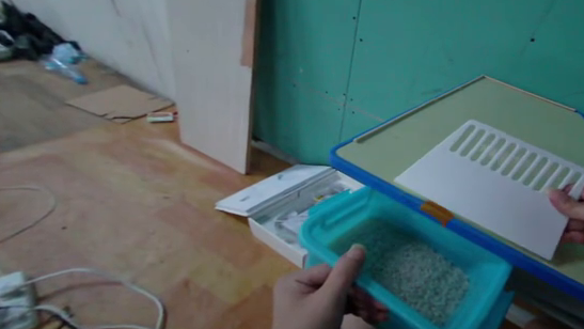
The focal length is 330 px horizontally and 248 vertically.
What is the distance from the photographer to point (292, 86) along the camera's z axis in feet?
3.725

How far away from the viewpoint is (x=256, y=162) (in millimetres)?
1554

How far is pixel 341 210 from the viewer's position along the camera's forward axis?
369 millimetres

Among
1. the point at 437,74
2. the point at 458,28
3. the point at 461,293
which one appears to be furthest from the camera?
the point at 437,74

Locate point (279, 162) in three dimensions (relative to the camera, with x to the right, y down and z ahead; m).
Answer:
(-0.042, -0.011, 1.538)

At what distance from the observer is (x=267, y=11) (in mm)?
965

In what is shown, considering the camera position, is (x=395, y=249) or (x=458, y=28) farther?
(x=458, y=28)

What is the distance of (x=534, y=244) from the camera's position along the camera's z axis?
26.2 centimetres

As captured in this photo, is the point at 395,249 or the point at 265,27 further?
the point at 265,27

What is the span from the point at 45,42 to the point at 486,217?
2545 millimetres

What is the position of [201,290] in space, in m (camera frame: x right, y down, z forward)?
(-0.217, 0.440, 1.077)

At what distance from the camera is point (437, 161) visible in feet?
1.029

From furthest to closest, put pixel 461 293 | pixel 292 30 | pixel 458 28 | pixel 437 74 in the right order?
pixel 292 30
pixel 437 74
pixel 458 28
pixel 461 293

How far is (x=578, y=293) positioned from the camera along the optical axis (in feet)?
0.819

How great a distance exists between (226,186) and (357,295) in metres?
1.116

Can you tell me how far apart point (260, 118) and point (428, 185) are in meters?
1.172

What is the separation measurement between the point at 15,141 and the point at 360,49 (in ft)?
4.776

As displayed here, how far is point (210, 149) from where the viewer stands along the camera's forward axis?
146.3 centimetres

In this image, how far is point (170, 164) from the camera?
1.472m

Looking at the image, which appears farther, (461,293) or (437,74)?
(437,74)

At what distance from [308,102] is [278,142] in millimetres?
392

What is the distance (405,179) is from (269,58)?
0.928 metres

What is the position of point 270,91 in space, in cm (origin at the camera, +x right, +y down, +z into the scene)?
(-6.9, -33.5, 125.1)
